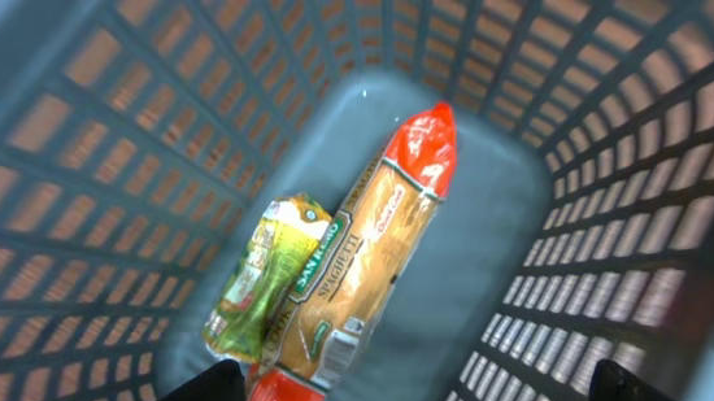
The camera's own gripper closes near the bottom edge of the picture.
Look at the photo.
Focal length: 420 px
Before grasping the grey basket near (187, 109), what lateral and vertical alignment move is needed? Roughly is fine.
left: 5 inches and up: 1 inch
